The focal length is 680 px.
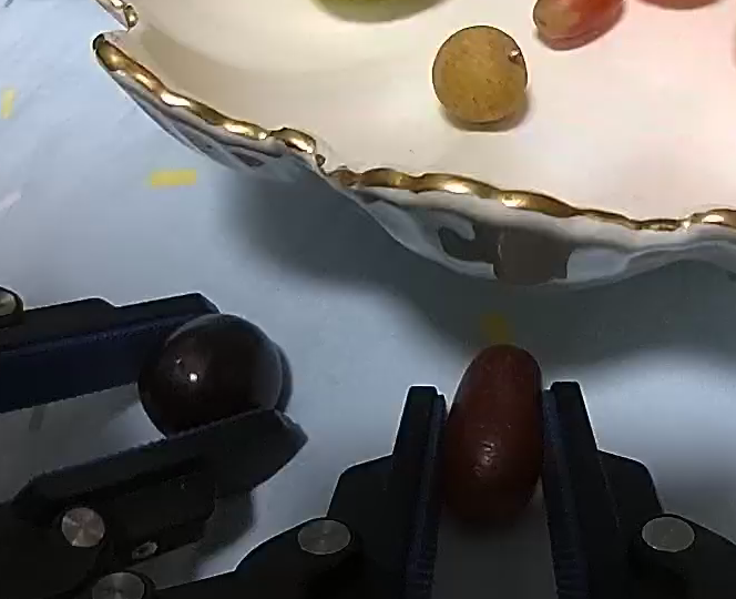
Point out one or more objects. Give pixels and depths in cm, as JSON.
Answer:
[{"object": "red grape", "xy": [494, 445], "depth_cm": 11.1}, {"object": "scalloped bowl", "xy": [636, 229], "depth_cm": 7.3}]

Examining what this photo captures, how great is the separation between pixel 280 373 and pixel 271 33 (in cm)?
9.5

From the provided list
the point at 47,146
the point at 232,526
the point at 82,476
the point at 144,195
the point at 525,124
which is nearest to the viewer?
the point at 82,476

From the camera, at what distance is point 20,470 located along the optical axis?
146mm

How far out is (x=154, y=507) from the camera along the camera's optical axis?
0.107m

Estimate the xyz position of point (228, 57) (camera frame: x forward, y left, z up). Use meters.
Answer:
(0.157, 0.036, 0.058)

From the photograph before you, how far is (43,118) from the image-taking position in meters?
0.206

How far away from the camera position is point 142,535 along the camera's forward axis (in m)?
0.104

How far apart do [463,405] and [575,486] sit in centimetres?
3.2

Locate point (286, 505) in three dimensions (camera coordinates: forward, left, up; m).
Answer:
(0.130, 0.017, -0.040)

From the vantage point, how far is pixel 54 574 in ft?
0.287

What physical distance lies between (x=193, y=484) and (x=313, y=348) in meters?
0.043

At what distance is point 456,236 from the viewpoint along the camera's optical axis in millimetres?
82

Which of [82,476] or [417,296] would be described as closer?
[82,476]

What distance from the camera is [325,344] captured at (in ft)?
0.477

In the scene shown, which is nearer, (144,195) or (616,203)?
(616,203)

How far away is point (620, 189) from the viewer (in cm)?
13.6
